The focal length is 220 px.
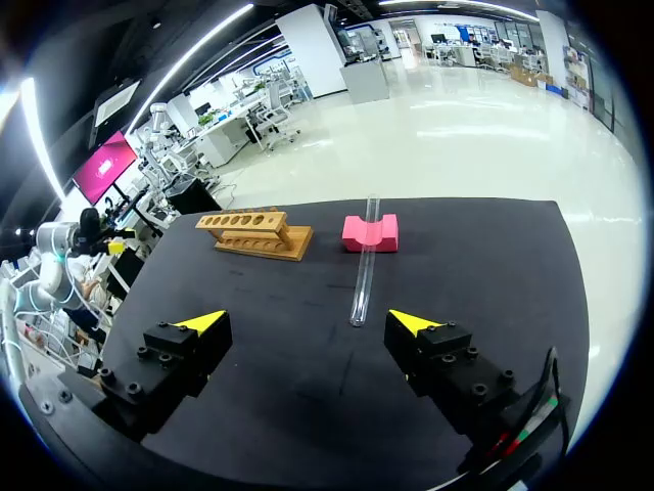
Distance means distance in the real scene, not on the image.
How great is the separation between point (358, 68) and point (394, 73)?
81.70 inches

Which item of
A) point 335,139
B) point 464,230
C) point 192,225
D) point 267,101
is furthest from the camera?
point 267,101

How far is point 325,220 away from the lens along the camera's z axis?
406mm

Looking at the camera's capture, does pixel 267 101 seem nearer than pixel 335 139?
No

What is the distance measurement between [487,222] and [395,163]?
5.639 ft

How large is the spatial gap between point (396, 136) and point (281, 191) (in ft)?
4.638

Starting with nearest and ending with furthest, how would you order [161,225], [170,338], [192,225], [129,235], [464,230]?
[170,338] → [464,230] → [129,235] → [192,225] → [161,225]

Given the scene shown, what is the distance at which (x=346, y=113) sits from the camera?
307.8 centimetres

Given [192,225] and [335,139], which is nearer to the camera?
[192,225]

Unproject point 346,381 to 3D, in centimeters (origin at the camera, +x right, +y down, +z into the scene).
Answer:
(4.0, 17.0, 21.4)

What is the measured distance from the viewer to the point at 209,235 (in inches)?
21.24

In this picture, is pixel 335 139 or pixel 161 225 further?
pixel 335 139

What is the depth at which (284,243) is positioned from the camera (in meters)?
0.372

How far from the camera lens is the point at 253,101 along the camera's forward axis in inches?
125.45

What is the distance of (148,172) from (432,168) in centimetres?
387.5

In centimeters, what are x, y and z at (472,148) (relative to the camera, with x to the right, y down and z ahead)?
(153.4, -86.0, 153.1)

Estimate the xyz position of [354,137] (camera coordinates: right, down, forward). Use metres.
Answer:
(0.490, -1.211, 2.378)

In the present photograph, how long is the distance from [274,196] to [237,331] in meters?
1.906

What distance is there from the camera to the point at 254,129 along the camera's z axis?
315.0cm

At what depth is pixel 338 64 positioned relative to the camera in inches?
138.64

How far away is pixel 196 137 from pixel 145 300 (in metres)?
3.776

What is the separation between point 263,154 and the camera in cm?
308.1

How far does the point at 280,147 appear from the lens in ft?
9.848
